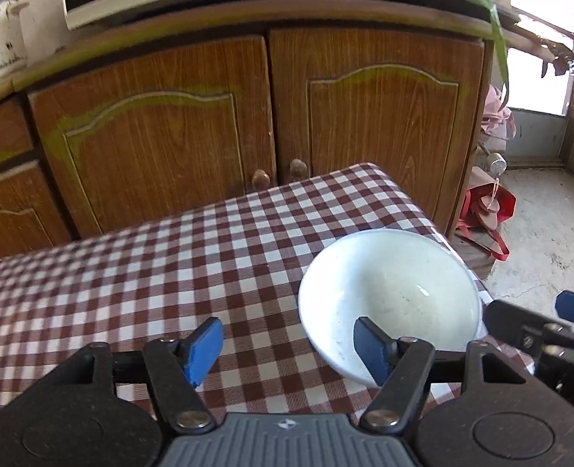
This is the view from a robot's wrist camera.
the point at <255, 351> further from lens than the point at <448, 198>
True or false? False
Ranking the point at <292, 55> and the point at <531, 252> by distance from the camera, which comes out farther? The point at <531, 252>
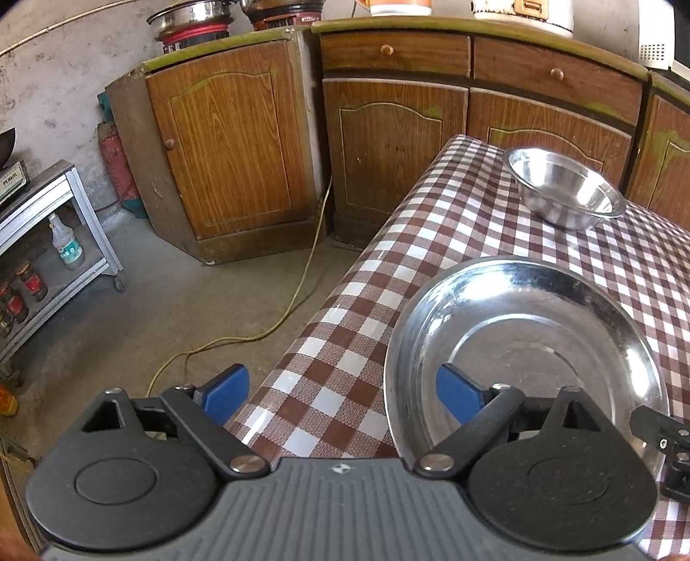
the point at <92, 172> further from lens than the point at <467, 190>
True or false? True
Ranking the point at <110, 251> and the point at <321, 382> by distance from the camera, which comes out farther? The point at <110, 251>
